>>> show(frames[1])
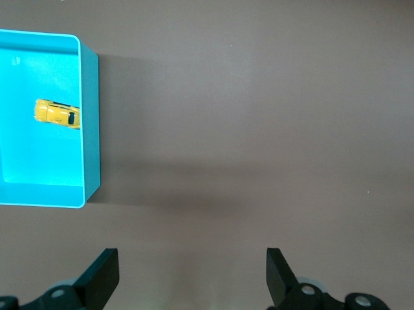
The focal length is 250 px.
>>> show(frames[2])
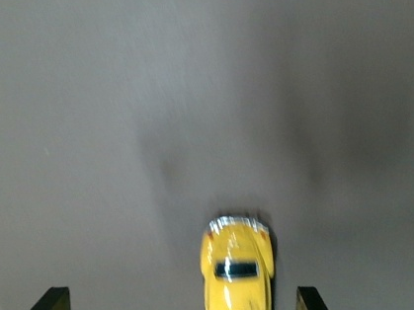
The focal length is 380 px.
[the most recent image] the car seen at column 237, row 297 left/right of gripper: Right
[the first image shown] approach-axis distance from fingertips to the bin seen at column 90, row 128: 34.0 centimetres
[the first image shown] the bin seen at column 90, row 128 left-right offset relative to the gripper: 22.5 centimetres to the left
